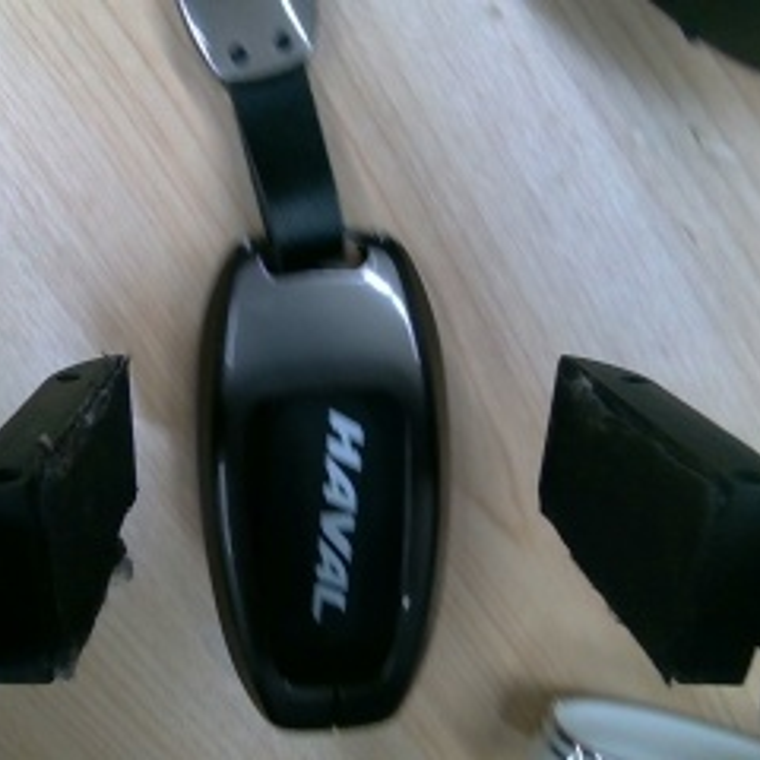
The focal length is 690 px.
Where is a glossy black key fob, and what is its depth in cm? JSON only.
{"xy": [321, 340], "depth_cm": 10.5}
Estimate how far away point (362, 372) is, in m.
0.105
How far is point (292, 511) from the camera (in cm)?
11.0
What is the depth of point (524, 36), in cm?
11.0
